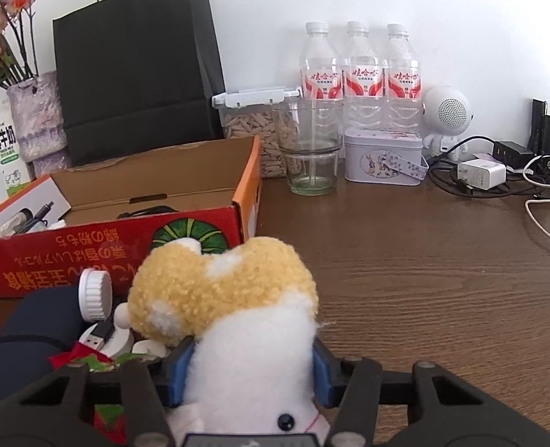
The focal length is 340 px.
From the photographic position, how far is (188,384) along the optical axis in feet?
0.320

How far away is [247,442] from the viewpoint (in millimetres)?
52

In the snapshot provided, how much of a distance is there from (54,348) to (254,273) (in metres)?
0.146

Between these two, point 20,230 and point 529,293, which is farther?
point 20,230

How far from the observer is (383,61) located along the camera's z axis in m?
0.453

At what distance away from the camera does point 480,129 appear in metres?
0.505

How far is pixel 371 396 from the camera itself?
7.0 centimetres

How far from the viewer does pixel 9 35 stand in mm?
386

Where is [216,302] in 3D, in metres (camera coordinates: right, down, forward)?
(-0.023, 0.031, 0.130)

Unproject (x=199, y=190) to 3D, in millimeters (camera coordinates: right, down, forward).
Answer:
(-102, -46, 446)

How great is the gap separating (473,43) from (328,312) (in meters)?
0.535

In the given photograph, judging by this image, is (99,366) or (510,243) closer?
(99,366)

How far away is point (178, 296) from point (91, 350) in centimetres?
6.7

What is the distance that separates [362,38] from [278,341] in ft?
1.587

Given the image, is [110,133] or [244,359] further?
[110,133]

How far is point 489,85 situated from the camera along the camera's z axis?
468 mm

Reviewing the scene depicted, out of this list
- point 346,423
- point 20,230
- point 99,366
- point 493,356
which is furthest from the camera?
point 20,230

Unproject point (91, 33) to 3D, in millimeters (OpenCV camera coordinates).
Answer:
(-270, -303, 397)

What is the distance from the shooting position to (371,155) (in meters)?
0.419

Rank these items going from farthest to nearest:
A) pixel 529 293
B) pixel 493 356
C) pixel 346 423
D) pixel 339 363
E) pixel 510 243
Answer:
pixel 510 243
pixel 529 293
pixel 493 356
pixel 339 363
pixel 346 423

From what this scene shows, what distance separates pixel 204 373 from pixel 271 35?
20.70 inches

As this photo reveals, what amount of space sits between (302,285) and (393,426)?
0.283 ft

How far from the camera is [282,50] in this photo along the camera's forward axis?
495mm
